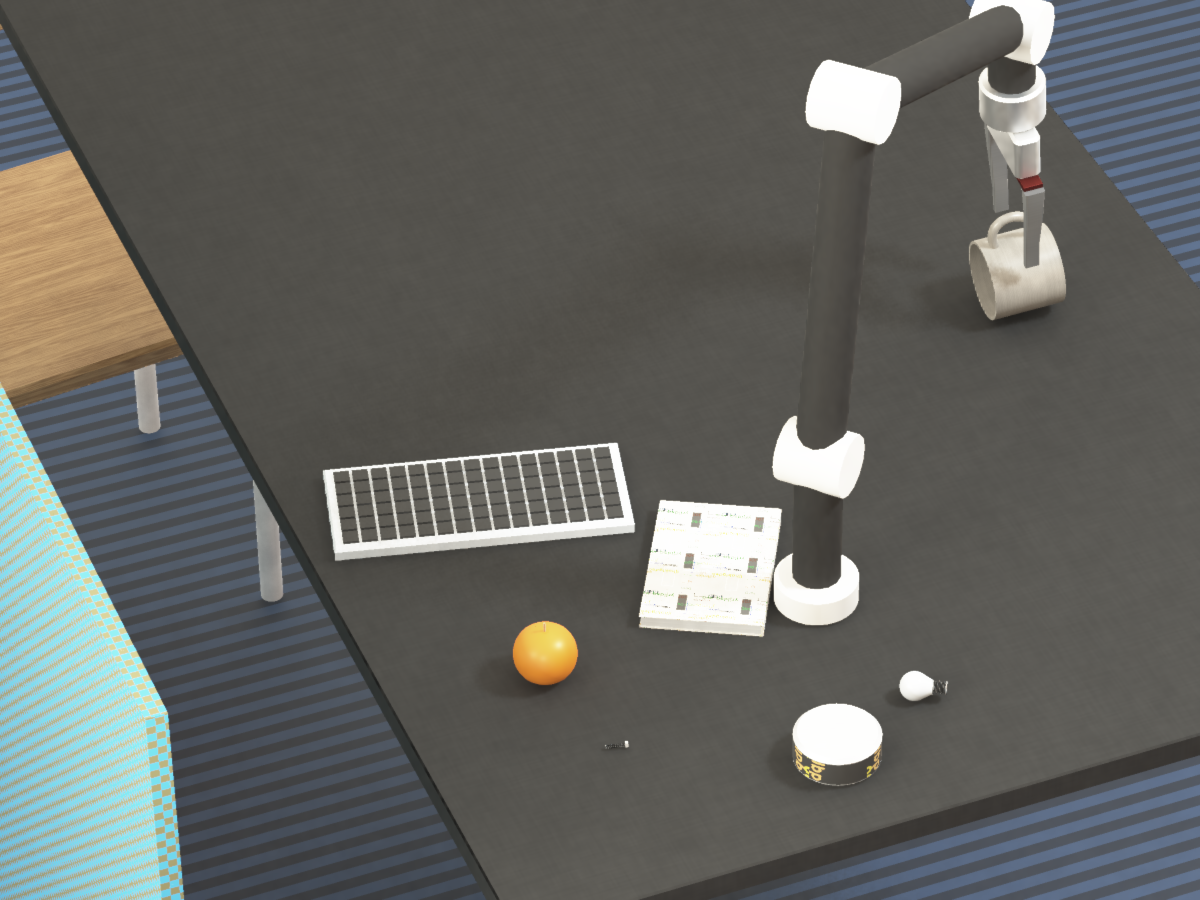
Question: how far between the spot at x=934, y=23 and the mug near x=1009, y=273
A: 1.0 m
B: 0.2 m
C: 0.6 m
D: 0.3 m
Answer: C: 0.6 m

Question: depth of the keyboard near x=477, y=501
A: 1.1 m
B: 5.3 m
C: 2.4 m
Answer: B: 5.3 m

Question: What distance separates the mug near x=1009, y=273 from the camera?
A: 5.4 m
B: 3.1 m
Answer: A: 5.4 m

